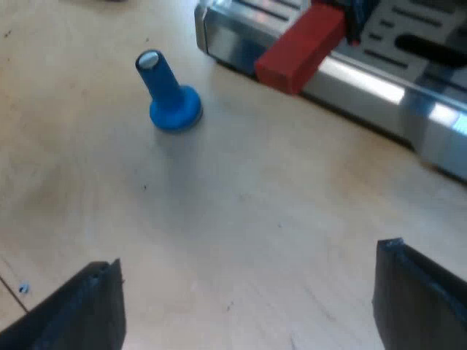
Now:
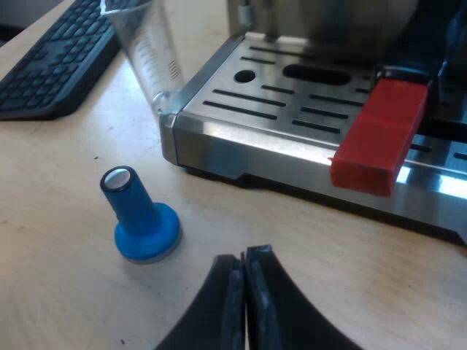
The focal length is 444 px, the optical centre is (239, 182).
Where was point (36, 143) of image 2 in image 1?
[103, 20]
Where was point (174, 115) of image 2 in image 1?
[205, 8]
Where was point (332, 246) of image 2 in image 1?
[316, 141]
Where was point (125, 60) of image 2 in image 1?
out of view
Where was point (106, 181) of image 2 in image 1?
[140, 61]
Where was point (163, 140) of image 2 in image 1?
[196, 30]
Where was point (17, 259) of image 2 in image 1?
[79, 116]
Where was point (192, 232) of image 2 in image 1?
[210, 115]
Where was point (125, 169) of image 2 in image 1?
[156, 52]
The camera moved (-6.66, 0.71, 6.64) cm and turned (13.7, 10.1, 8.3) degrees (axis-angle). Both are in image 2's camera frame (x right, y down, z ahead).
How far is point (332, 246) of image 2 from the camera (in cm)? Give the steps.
In image 1: (316, 141)
Lens distortion: small
Corrected for the turn = (316, 141) rotated by (-13.7, -10.1, -8.3) degrees = (238, 243)
Shift in x = 238 - 332 = -94 px
Pixels from centre = 238 - 239 = -1 px
Depth = (focal length · move right - pixels from centre · move ahead) / shift = (444 · (-6.66) - (-1) · 6.64) / (-94) = (-2957.04 - (-6.64)) / (-94) = -2950.4 / (-94) = 31.4 cm
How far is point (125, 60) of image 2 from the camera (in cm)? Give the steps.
In image 1: out of view, so can't triangulate
Depth ≈ 53.8 cm
